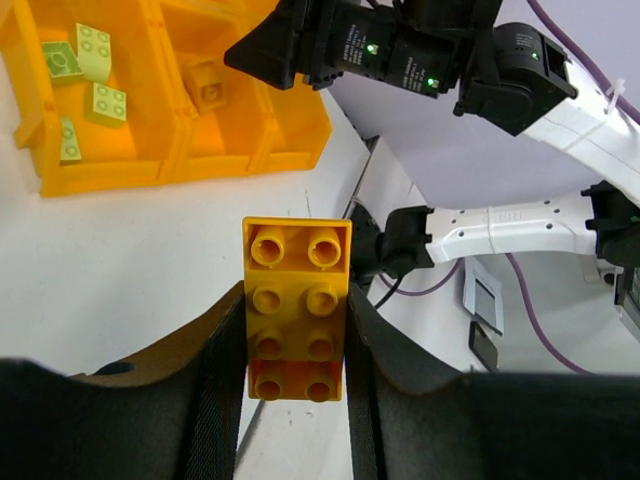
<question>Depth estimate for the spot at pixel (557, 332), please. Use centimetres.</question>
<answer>124.8 centimetres</answer>
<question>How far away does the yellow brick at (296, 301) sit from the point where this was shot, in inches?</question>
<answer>5.0 inches</answer>
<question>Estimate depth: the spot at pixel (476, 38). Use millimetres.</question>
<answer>320 millimetres</answer>
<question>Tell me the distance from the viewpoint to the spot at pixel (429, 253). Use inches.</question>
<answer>22.4 inches</answer>
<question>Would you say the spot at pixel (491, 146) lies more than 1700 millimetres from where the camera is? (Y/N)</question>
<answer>N</answer>
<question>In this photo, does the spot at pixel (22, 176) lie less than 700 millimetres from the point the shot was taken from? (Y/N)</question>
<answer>Y</answer>
